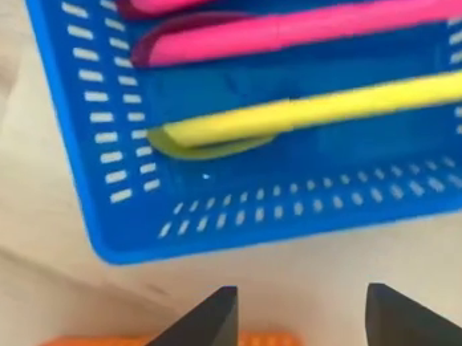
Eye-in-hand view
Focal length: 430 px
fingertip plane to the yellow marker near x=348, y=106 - 6.0 cm
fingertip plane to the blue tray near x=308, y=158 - 9.1 cm
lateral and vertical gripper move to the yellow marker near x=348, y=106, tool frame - right: 1.7 cm, up: 4.3 cm
